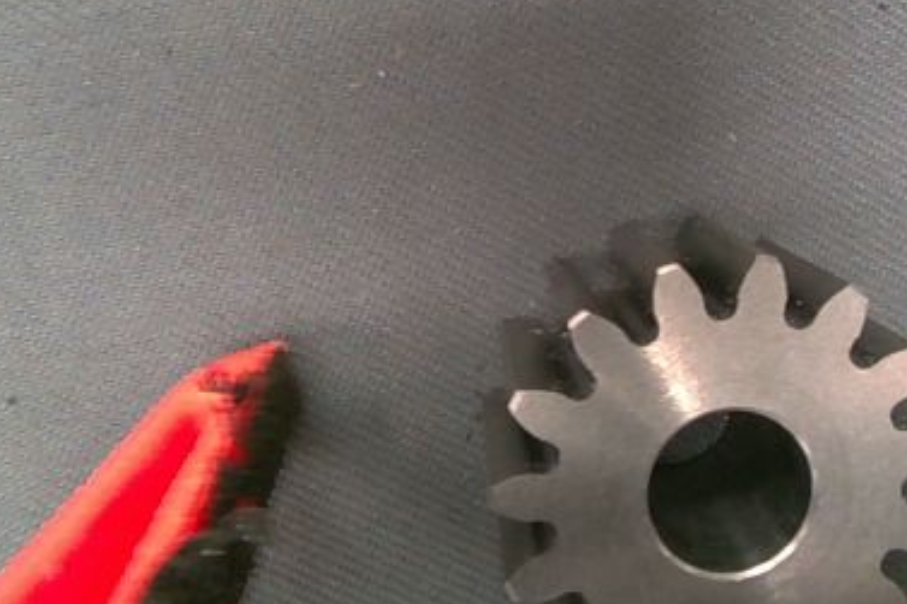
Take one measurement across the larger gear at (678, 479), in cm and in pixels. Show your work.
Real size ≈ 3.4 cm
Opposite edges: (511, 475), (901, 486)
Size in the image = sqrt((901 - 511)^2 + (486 - 475)^2) = 390 px
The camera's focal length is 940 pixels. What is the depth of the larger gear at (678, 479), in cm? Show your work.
Depth = focal length * real size / size in the image = 940 * 3.4 / 390 = 8.2 cm
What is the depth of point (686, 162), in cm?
10.5
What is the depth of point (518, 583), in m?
0.080
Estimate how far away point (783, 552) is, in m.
0.082
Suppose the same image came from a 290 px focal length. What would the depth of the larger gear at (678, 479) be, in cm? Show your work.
Depth = focal length * real size / size in the image = 290 * 3.4 / 390 = 2.5 cm
